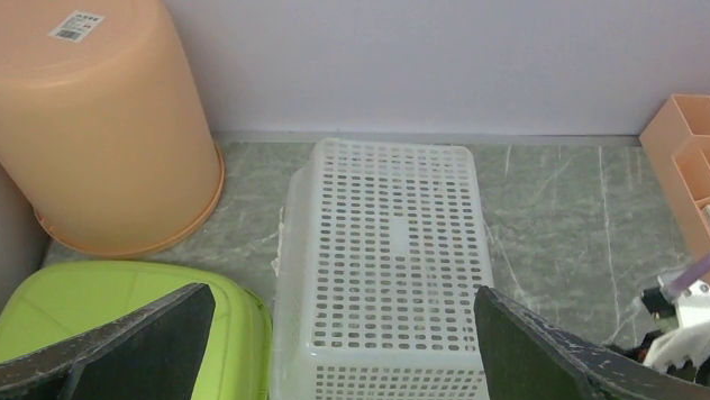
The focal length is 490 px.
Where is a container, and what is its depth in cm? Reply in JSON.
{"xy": [60, 53], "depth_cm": 42.6}
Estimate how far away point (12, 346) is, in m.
0.447
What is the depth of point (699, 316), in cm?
33.3
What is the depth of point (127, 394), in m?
0.097
